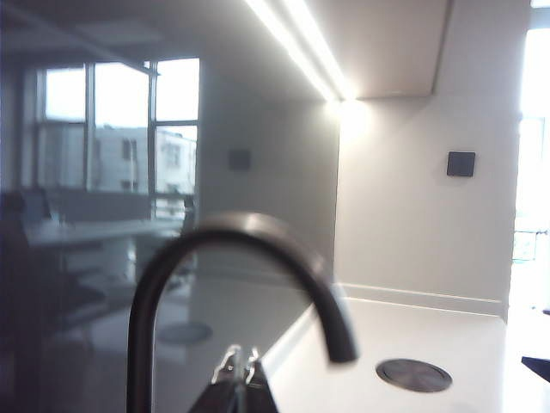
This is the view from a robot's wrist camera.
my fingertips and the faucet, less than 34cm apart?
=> yes
